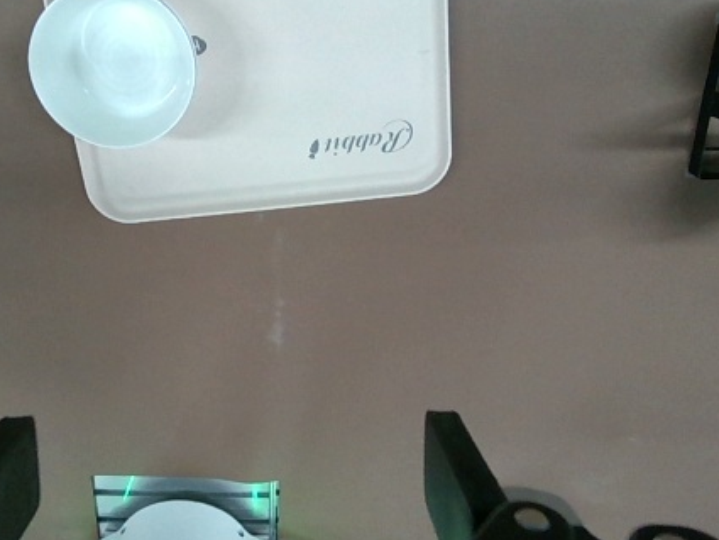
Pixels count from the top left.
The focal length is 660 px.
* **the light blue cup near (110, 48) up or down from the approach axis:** up
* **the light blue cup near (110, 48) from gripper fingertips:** 15.6 in
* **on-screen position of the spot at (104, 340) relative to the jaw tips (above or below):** above
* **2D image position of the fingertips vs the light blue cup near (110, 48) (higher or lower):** lower
